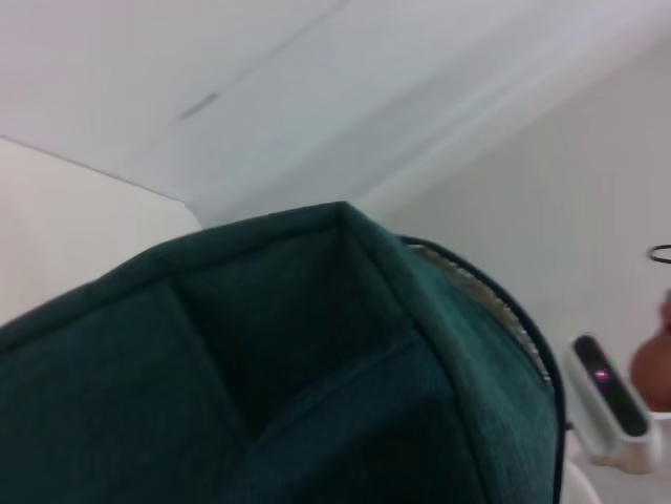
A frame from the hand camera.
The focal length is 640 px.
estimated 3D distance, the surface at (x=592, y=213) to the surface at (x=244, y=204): 105 centimeters
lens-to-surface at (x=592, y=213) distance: 168 centimeters
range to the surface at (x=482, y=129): 149 centimeters
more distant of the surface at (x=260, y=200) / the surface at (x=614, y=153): The surface at (x=614, y=153)
